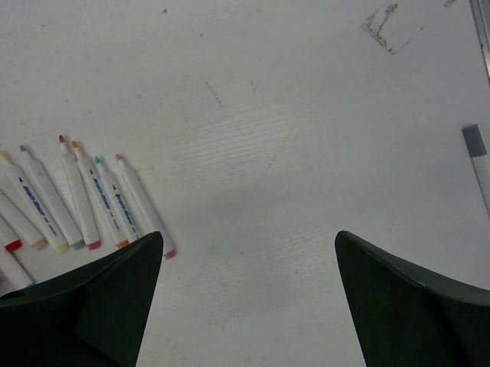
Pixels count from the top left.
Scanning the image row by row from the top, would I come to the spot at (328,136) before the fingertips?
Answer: Yes.
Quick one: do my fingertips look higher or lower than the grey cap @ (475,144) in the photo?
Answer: In the photo, the fingertips appear lower than the grey cap @ (475,144).
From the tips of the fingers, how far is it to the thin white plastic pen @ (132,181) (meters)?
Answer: 0.180 meters.
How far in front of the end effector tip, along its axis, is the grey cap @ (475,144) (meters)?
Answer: That'd be 0.138 meters.
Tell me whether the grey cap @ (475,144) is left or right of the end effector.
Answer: Going by the photo, right.
